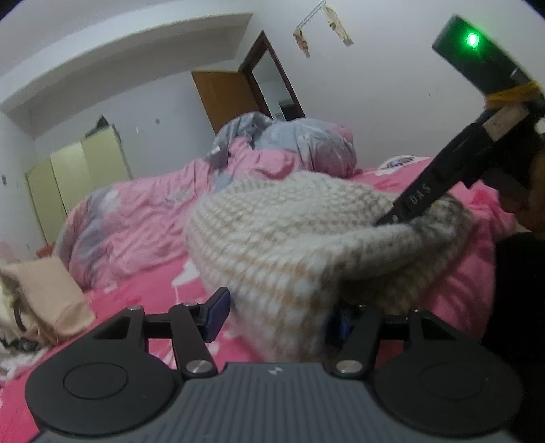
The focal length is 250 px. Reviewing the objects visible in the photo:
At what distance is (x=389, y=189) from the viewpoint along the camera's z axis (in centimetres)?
47.8

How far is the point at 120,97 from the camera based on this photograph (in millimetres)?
2214

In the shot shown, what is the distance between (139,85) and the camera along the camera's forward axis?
7.490 feet

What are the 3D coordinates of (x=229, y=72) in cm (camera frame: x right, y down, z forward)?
(-55.1, -193.1, 256.6)

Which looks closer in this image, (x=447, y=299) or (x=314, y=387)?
(x=314, y=387)

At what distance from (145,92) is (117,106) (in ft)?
1.22

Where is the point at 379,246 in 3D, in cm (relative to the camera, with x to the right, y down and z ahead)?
(6.1, 0.8, 14.0)

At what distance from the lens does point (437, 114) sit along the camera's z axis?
3.698 ft

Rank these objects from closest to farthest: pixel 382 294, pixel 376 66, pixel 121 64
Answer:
1. pixel 382 294
2. pixel 376 66
3. pixel 121 64

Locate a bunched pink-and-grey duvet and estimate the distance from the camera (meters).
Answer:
(146, 218), 0.902 meters

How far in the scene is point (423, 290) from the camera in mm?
155

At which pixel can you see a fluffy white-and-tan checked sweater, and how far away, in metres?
[290,232], 0.187 metres

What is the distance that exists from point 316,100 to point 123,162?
6.059 feet

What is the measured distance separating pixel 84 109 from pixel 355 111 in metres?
2.85

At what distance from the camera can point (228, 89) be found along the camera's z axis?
253.9 centimetres

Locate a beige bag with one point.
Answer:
(44, 290)

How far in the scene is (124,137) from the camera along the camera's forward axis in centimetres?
231.3

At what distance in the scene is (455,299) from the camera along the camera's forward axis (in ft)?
0.50

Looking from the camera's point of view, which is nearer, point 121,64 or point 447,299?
point 447,299

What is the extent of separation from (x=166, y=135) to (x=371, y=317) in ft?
9.69
